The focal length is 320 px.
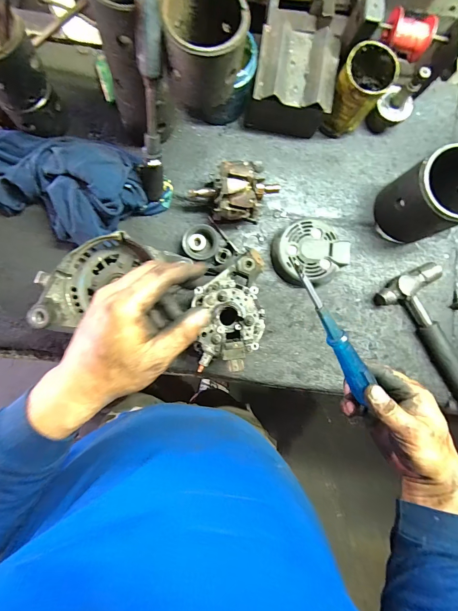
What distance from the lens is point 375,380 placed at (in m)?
0.356

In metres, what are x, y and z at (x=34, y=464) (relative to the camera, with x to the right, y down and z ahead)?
(-0.163, 0.132, 0.252)

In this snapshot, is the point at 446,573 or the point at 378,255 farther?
the point at 378,255

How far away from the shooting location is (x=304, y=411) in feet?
4.359

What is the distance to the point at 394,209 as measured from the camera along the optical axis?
0.536 m

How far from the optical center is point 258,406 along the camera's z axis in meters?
1.288

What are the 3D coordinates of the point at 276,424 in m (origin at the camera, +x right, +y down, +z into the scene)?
(0.183, 0.475, 1.290)

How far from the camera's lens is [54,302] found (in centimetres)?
34.8

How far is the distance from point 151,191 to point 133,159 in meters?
0.053

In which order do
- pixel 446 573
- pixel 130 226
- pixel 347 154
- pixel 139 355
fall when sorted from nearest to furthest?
pixel 139 355 → pixel 446 573 → pixel 130 226 → pixel 347 154

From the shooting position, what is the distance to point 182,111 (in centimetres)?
55.0

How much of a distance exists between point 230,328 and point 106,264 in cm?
18.8

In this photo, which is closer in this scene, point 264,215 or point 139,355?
point 139,355

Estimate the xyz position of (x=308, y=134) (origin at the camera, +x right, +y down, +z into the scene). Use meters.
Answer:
(0.132, -0.289, 0.557)

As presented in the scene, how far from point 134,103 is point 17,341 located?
0.408 meters

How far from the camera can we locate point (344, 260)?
0.535 m

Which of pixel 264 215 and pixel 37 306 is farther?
pixel 264 215

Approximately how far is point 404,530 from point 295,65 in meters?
0.621

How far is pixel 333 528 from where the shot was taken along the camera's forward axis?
51.23 inches

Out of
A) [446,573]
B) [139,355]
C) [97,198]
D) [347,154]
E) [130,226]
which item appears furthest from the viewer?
[347,154]

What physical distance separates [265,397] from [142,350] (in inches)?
43.78

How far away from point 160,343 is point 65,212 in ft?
1.050

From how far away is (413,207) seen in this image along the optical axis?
510 millimetres
